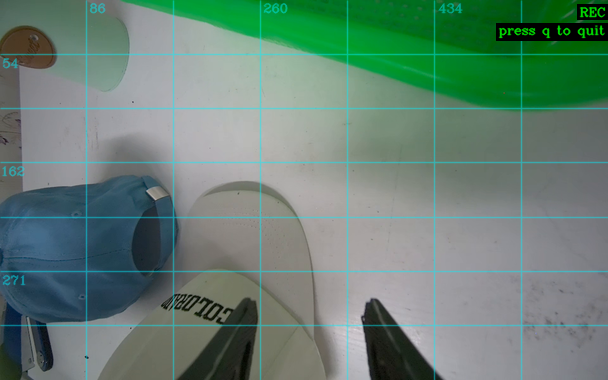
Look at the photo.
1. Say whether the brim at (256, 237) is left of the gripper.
Yes.
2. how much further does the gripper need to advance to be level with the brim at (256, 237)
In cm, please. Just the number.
12.0
